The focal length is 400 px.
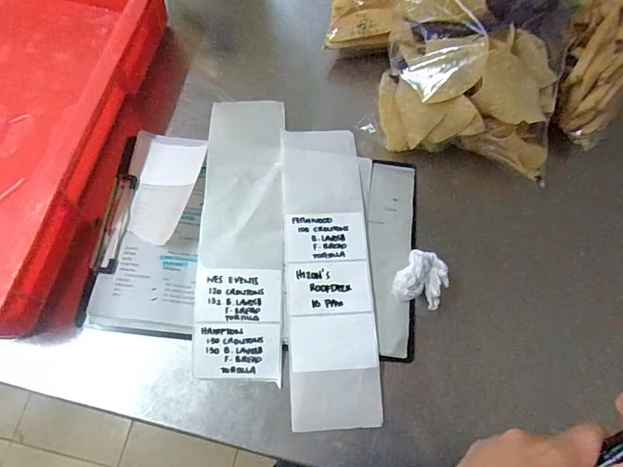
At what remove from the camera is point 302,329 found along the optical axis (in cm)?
41.0

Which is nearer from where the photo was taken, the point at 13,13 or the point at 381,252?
the point at 381,252

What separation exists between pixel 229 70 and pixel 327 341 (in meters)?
0.369

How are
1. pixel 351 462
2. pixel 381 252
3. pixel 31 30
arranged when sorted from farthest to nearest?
pixel 31 30, pixel 381 252, pixel 351 462

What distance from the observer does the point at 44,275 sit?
40.0 centimetres

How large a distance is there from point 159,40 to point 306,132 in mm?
230

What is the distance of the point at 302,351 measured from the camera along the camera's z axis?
1.326ft

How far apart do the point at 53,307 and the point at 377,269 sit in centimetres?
34.9

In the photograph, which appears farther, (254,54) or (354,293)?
(254,54)

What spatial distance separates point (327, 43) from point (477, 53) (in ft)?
0.630

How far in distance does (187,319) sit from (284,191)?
172 mm

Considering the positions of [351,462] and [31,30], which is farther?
[31,30]

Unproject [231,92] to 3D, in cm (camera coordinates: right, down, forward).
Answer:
(-10.4, -18.2, 51.6)

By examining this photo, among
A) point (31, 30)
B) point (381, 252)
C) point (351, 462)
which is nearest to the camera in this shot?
point (351, 462)

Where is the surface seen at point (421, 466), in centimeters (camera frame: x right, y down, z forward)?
(10.5, 22.3, 38.8)

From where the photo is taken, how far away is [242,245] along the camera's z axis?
1.402 feet

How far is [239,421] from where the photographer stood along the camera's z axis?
393 millimetres

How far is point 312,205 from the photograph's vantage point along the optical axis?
45.0cm

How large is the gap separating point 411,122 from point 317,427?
336mm

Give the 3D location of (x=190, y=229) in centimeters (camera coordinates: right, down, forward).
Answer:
(-13.3, -0.5, 43.9)

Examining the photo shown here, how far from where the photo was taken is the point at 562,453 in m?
0.206

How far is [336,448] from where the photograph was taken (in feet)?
1.283

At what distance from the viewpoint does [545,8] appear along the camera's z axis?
40.9 cm
